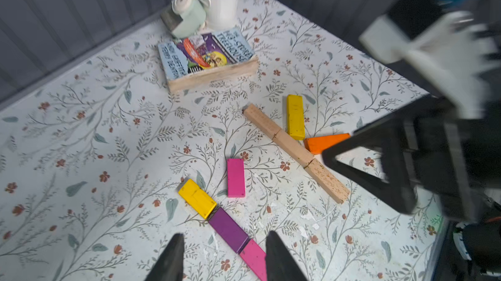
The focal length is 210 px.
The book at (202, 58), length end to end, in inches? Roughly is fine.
8in
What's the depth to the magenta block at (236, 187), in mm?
340mm
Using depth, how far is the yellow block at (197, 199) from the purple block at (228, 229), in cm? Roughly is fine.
6cm
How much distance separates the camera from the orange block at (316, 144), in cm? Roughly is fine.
39cm
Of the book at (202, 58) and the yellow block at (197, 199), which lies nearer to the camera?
The yellow block
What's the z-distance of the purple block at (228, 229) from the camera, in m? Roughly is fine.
0.31m
